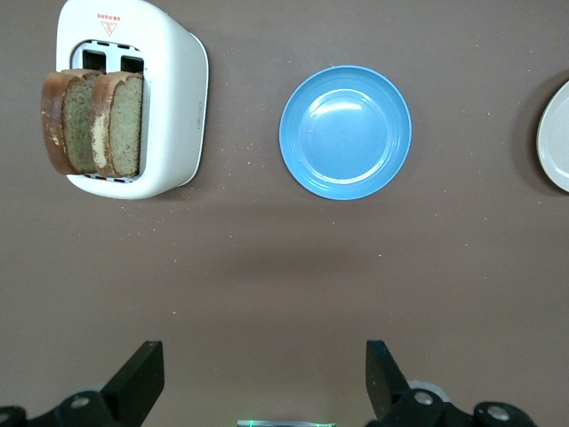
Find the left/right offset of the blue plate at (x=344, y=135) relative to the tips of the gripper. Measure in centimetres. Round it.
10 centimetres right, roughly.
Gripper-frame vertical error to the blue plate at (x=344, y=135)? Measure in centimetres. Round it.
It's 16 centimetres up.
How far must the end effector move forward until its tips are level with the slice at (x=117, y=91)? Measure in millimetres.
173 millimetres from the fingertips.
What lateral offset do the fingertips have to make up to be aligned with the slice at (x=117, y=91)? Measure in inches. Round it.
Just about 6 inches left.
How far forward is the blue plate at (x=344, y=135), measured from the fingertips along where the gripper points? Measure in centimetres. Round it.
Something like 39 centimetres.
